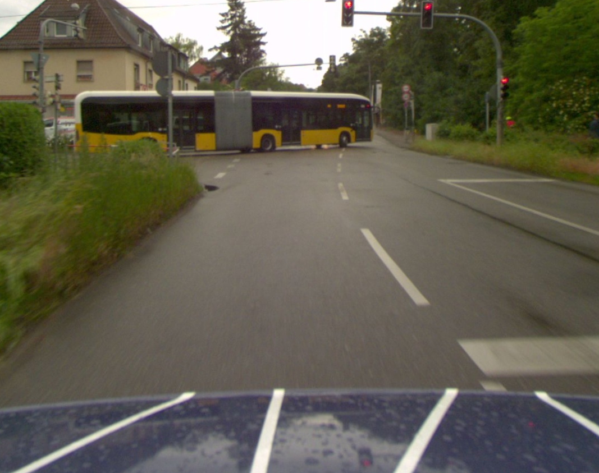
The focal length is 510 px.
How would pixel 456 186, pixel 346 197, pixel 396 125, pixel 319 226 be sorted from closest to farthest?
pixel 319 226
pixel 346 197
pixel 456 186
pixel 396 125

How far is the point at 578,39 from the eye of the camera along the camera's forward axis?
931 inches

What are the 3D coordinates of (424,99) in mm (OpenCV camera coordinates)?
(11360, -12520, 45662)

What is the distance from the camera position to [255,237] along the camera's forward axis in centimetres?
779

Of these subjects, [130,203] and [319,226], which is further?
[319,226]

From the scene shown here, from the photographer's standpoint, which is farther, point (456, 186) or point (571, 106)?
point (571, 106)

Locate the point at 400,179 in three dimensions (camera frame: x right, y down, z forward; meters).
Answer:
(2.83, -1.66, 14.55)

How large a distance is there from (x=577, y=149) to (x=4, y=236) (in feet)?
49.3

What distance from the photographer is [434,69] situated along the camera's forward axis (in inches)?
1938

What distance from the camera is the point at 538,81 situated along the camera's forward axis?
28300 millimetres

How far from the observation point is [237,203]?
10980mm

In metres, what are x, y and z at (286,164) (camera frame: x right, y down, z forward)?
(-0.53, -2.81, 19.69)

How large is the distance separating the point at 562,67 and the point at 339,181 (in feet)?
54.2

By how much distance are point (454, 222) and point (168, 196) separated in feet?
15.6

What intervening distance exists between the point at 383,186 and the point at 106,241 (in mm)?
8766

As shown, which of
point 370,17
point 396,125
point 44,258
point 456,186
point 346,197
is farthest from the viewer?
point 396,125

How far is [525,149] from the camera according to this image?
15719 mm

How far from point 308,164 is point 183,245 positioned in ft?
43.2

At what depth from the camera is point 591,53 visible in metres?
22.1

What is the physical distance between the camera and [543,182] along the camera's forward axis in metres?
13.8

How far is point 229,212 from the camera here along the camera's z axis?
9.97 meters

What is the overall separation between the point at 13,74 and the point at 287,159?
25777 millimetres

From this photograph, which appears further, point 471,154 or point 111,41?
point 111,41
